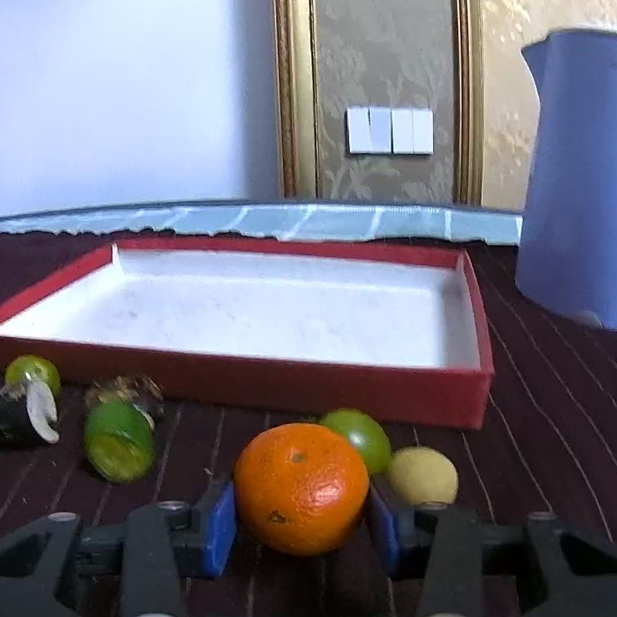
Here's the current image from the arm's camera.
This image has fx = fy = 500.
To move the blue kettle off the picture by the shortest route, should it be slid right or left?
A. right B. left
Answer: A
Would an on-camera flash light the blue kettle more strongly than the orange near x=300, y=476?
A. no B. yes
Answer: A
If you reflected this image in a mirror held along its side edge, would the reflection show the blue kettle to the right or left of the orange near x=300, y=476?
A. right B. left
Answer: B
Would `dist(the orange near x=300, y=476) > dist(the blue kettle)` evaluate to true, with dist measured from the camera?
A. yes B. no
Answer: B
